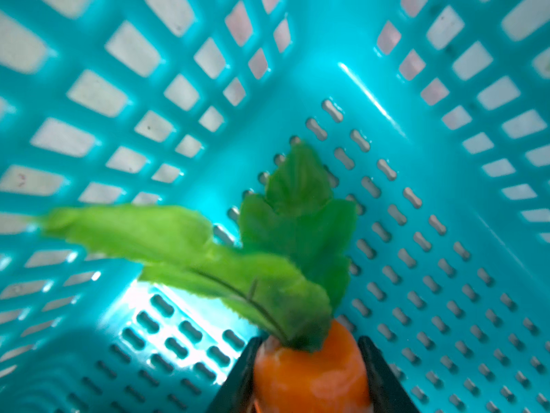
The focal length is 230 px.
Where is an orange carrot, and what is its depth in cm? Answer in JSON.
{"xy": [302, 382], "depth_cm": 6.3}
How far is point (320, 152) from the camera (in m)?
0.091
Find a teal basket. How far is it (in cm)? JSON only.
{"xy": [460, 108], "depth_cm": 6.9}
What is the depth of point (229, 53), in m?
0.062
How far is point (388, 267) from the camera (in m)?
0.097
